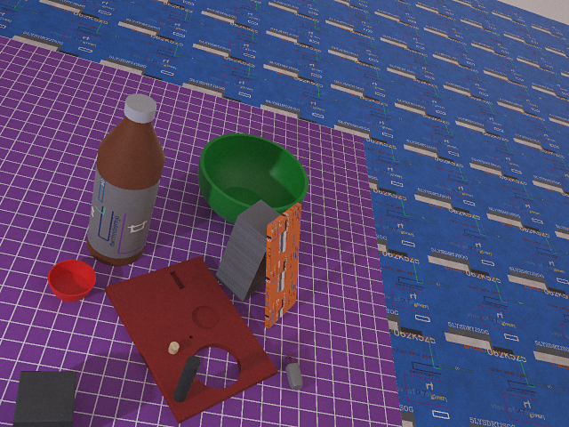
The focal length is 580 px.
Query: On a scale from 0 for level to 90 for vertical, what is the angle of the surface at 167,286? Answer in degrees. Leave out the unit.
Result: 0
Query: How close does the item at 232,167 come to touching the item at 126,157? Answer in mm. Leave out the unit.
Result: 82
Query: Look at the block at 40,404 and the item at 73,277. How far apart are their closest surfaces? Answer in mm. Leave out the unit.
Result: 103
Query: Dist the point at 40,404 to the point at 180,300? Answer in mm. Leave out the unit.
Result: 203
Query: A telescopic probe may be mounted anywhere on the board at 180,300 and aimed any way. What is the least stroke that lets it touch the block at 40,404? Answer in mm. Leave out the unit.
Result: 77
